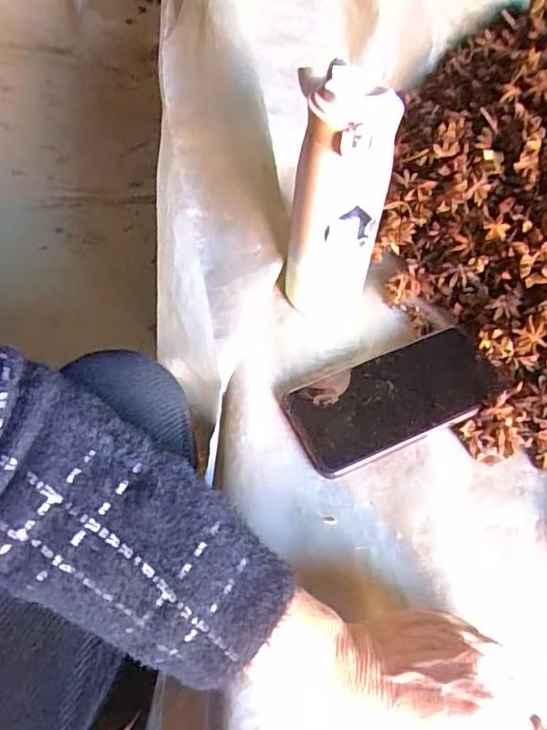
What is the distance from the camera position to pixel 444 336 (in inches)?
18.73

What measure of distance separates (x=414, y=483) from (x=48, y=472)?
0.817 feet

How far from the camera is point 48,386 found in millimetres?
285

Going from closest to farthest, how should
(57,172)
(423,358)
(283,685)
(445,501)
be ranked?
(283,685) → (445,501) → (423,358) → (57,172)

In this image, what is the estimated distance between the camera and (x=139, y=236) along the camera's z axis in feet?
4.028

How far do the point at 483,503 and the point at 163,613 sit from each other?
0.790 feet

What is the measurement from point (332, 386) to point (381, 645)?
356 millimetres

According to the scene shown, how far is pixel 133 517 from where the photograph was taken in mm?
276

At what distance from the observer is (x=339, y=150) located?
0.377 m

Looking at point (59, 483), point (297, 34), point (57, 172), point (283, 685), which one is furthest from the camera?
point (57, 172)

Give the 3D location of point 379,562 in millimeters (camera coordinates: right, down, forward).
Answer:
(69, 129, 373)

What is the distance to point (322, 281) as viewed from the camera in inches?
18.76

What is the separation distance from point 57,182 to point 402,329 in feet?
3.495

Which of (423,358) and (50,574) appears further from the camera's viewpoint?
(423,358)

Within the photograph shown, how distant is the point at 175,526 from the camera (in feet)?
0.918

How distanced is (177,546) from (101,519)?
0.038 metres

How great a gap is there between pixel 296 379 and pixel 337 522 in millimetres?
119

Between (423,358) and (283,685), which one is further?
(423,358)

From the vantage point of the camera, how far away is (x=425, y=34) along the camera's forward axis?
0.677m

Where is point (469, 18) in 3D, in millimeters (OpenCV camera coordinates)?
(217, -383, 633)

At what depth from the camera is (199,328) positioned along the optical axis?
411 millimetres

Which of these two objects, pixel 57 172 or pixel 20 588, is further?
pixel 57 172

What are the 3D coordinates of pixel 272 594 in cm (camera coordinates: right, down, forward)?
(-0.1, 11.3, 28.3)
